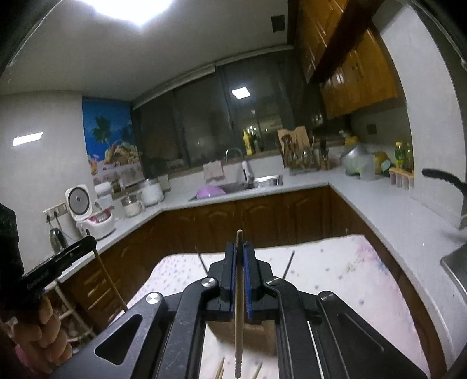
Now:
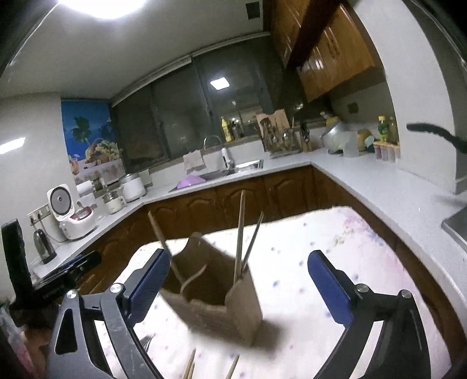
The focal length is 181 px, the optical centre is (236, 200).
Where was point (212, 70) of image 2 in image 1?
[235, 80]
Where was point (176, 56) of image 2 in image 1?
[200, 65]
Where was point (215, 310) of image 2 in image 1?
[253, 329]
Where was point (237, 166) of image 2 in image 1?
[256, 180]
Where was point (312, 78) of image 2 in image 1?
[334, 96]
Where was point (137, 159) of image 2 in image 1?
[156, 163]
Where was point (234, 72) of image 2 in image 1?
[256, 82]
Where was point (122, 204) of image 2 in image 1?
[140, 208]
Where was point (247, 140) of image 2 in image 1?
[267, 154]
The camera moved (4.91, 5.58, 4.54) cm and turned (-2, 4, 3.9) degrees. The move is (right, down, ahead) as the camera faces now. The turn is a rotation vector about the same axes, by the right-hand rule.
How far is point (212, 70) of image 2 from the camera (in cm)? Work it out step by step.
Same point in image 1: (235, 80)
Lens distortion: too large to triangulate
Depth ≈ 164.0 cm
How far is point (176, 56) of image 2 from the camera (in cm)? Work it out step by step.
Same point in image 1: (200, 65)
Lens distortion: too large to triangulate
Depth ≈ 150.4 cm
